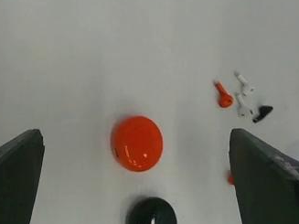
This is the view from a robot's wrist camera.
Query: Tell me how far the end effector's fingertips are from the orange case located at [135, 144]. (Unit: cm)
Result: roughly 15.9 centimeters
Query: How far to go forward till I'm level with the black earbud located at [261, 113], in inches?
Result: Still 7.2 inches.
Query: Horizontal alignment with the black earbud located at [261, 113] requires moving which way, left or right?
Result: right
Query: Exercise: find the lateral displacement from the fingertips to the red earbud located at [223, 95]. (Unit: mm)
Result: It comes to 100 millimeters to the right.
